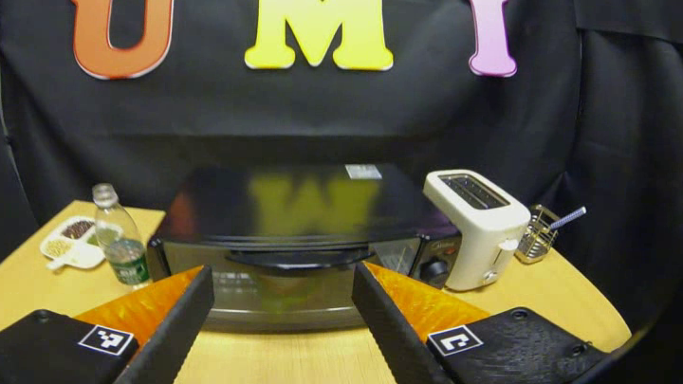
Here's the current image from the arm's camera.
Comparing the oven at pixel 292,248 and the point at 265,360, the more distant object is the point at 265,360.
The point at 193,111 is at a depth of 571 mm.
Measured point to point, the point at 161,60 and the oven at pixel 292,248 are 552 mm apart.
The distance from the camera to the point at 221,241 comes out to 253 mm.
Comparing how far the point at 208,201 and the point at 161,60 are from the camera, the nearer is the point at 208,201.
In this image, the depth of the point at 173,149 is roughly 596 mm.
